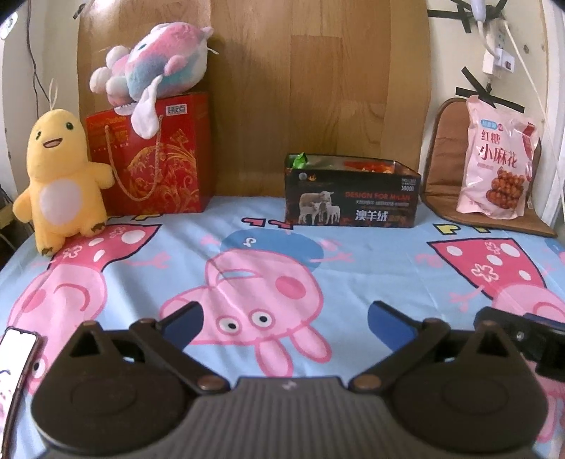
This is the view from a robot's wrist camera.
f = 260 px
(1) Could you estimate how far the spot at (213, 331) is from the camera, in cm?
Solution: 20.9 cm.
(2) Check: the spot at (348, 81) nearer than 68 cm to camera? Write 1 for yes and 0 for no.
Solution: 1
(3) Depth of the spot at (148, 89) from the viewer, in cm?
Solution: Roughly 27.9 cm from the viewpoint.
